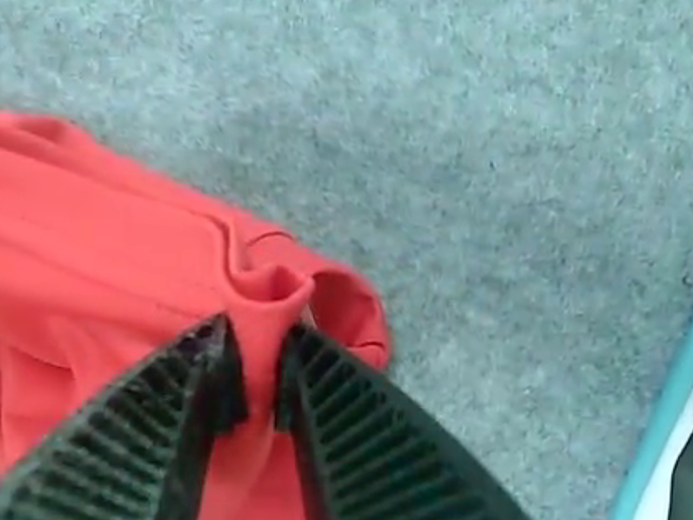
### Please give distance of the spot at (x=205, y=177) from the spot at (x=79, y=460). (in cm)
The spot at (x=79, y=460) lies at a distance from the spot at (x=205, y=177) of about 14.3 cm.

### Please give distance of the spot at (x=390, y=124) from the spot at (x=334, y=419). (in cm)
The spot at (x=334, y=419) lies at a distance from the spot at (x=390, y=124) of about 13.8 cm.

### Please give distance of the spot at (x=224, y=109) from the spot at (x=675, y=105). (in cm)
The spot at (x=675, y=105) lies at a distance from the spot at (x=224, y=109) of about 13.7 cm.

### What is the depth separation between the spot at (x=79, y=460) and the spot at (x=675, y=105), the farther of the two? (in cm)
The depth of the spot at (x=675, y=105) exceeds that of the spot at (x=79, y=460) by 14.2 cm.

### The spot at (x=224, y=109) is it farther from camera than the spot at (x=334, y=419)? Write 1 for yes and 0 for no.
1

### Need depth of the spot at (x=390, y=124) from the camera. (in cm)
Measured from the camera, the spot at (x=390, y=124) is 23.1 cm away.

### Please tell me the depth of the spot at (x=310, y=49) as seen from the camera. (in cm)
The range from the camera to the spot at (x=310, y=49) is 22.9 cm.

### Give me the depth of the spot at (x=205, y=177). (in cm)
The spot at (x=205, y=177) has a depth from the camera of 22.8 cm.

